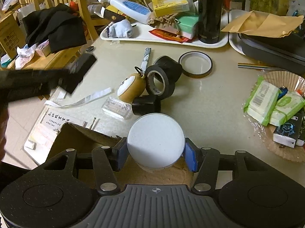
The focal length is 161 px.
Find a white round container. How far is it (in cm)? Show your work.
Pixel: (155, 142)
Endpoints: (146, 168), (165, 114)
Apparent span = sqrt((165 - 146)**2 + (168 - 114)**2) = 57 px
Actual span ~ 4.8 cm
Distance from the camera = focal length * actual span / apparent span = 161 * 4.8 / 57 = 13.6 cm
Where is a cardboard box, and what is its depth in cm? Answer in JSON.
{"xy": [76, 136], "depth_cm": 28.1}
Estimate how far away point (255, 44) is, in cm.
30.3
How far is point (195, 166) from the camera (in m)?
0.09
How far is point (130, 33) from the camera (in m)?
0.47
